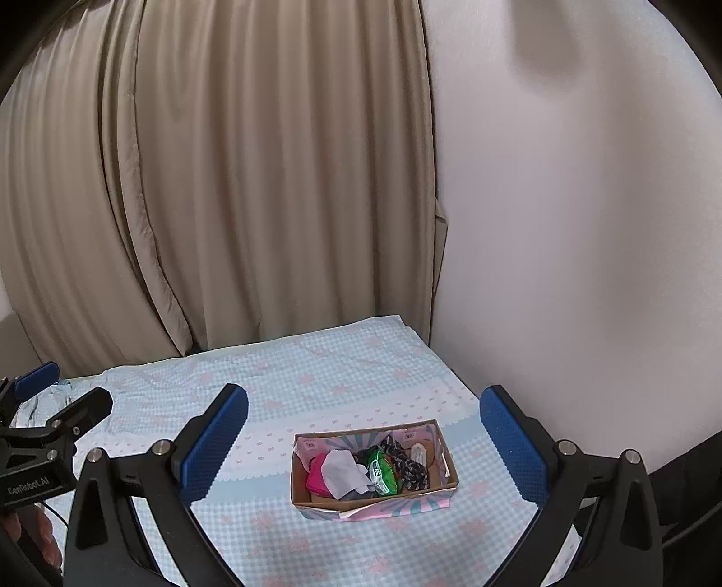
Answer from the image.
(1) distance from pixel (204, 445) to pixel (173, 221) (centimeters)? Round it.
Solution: approx. 103 cm
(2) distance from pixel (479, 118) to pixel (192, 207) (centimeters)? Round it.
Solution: approx. 98 cm
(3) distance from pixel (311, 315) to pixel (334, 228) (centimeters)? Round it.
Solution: approx. 35 cm
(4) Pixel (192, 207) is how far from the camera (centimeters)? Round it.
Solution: approx. 80 cm
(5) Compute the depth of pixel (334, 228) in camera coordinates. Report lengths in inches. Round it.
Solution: approx. 38 in
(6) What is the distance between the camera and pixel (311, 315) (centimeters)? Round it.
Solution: approx. 109 cm
